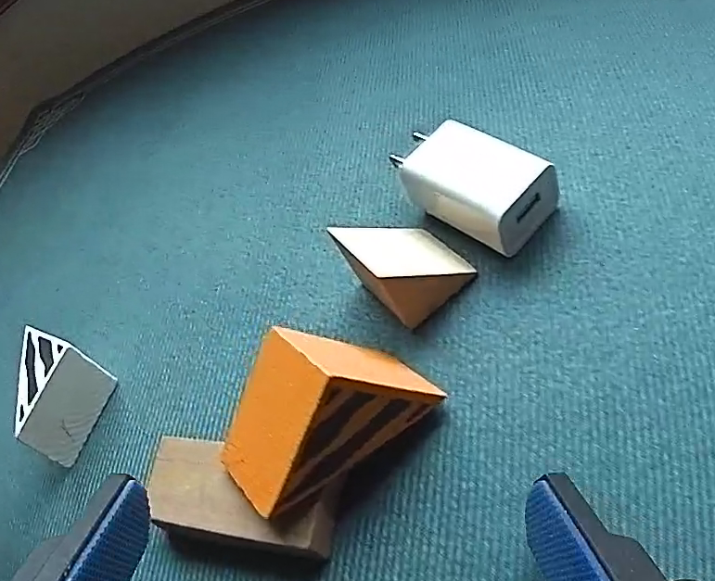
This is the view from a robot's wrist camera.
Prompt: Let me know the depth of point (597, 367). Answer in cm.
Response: Its depth is about 14.0 centimeters.

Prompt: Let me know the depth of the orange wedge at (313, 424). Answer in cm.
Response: Its depth is about 12.6 centimeters.

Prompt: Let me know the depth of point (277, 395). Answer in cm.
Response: Its depth is about 13.5 centimeters.

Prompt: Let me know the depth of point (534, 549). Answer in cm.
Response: Its depth is about 10.6 centimeters.

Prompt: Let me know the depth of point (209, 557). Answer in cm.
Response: Its depth is about 15.1 centimeters.

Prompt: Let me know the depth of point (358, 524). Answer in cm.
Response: Its depth is about 14.1 centimeters.

